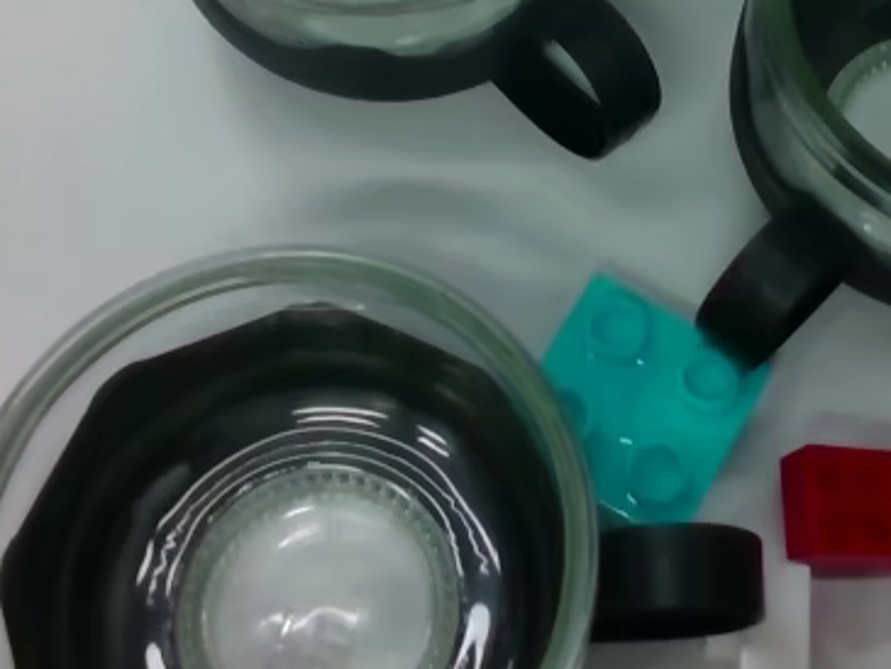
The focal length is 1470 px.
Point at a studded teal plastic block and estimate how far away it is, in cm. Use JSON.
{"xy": [657, 406], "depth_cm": 22.4}
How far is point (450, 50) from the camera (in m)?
0.226
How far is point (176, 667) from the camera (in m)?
0.209
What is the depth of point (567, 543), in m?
0.188
